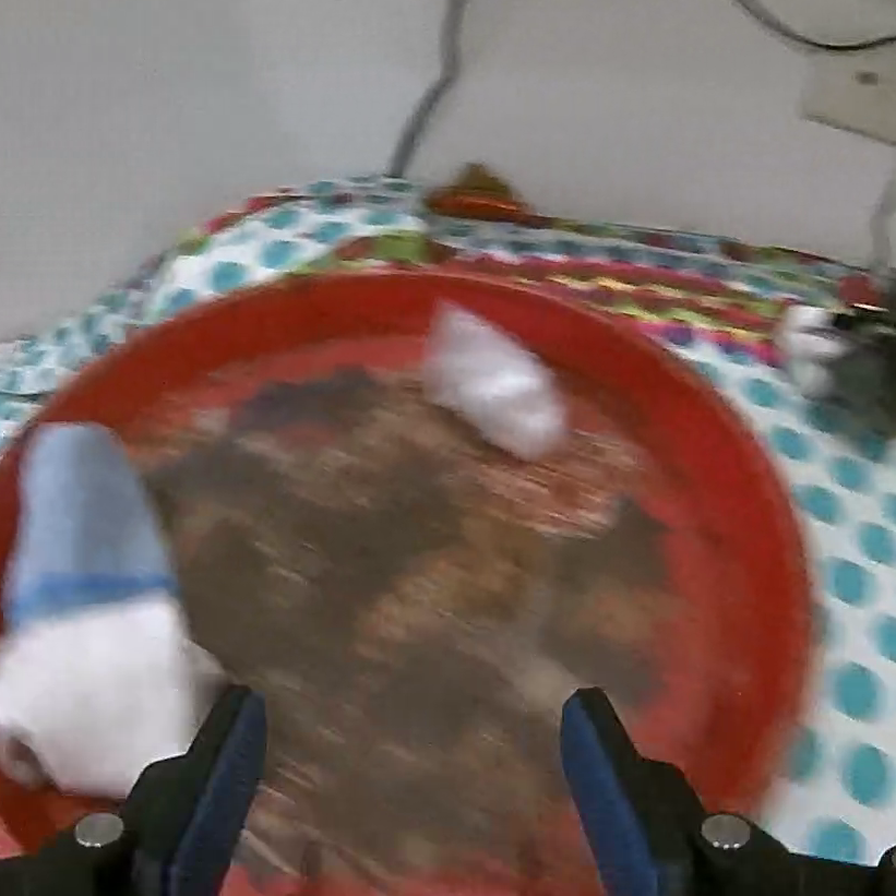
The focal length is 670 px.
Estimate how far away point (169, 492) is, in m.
0.281
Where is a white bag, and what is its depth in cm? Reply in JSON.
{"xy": [494, 378], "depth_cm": 27.3}
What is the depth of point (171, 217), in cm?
51.3
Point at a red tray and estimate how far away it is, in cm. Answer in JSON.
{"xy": [729, 465], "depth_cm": 24.7}
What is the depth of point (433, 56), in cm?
38.1
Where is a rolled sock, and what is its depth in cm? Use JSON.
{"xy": [85, 574], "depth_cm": 21.6}
